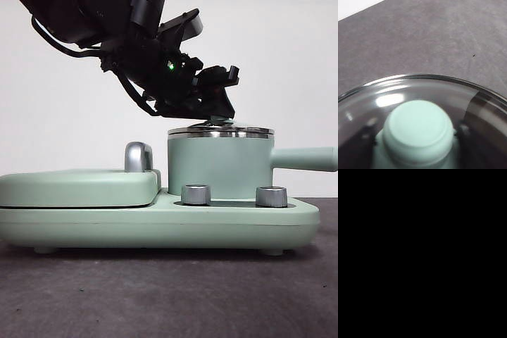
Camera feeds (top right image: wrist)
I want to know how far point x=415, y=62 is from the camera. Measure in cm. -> 44.1
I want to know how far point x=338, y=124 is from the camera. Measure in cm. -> 16.9
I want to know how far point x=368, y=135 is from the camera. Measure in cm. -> 10.6
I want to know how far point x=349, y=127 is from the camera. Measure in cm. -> 17.3
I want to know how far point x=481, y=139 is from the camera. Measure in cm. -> 10.0
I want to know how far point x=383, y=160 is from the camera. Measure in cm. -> 10.9
